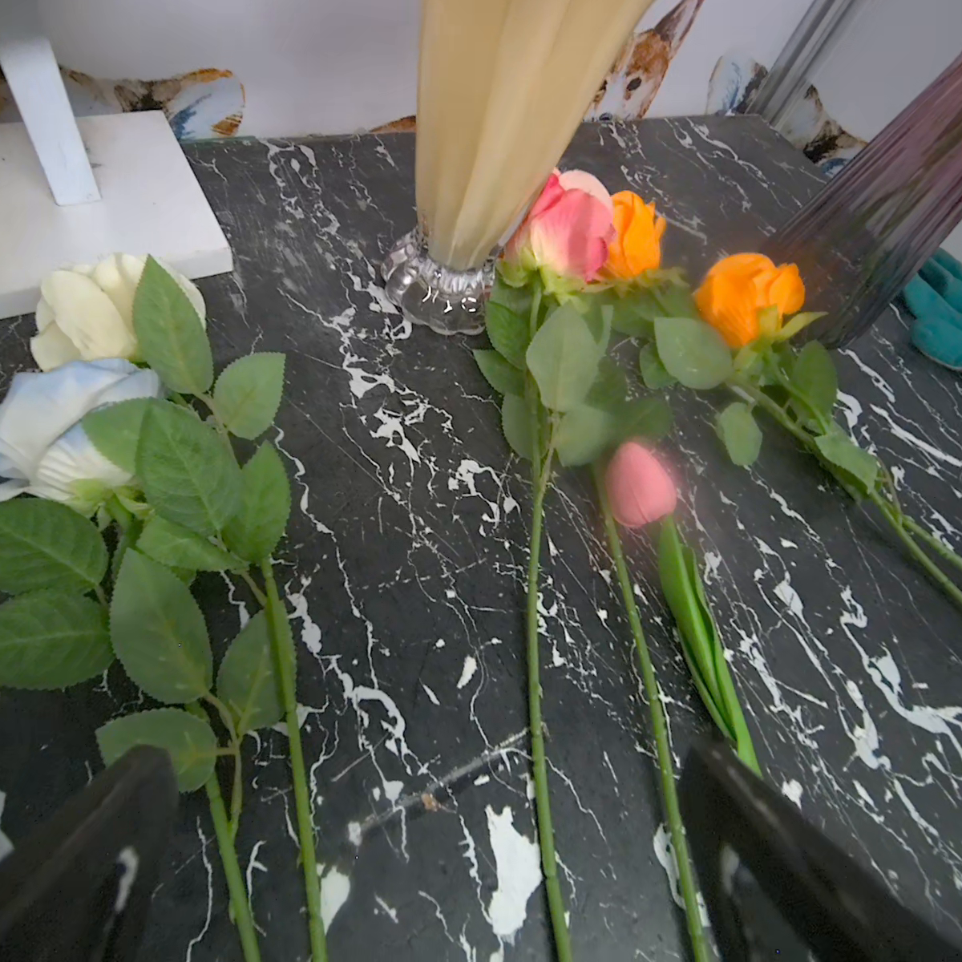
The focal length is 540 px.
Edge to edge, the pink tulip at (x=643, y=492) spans 3.2 cm.
